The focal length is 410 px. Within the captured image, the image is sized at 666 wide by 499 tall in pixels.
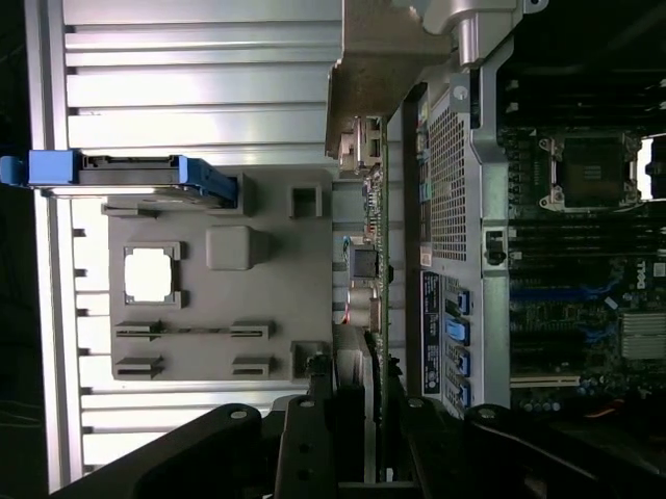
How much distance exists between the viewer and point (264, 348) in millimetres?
404

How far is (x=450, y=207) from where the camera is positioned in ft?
0.976

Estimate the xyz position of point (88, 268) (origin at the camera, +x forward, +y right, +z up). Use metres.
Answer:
(0.408, -0.244, -0.014)

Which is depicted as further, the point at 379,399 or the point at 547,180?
the point at 547,180

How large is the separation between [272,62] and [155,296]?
0.254m

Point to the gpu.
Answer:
[382, 239]

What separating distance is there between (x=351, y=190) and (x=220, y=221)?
0.132m

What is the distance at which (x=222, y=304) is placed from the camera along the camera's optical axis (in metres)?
0.402

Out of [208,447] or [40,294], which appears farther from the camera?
[40,294]

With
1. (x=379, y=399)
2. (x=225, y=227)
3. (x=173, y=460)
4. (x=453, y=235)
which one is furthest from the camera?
(x=453, y=235)

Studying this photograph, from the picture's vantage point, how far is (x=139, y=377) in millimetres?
382

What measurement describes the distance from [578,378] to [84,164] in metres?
0.440

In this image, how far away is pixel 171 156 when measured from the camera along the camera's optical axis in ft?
0.827

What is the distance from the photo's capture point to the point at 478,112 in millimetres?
254

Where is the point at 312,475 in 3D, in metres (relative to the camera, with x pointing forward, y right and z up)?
(0.075, -0.004, -0.041)

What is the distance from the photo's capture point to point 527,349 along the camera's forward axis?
0.393 m

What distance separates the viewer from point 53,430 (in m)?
0.414

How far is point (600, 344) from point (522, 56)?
0.916 feet
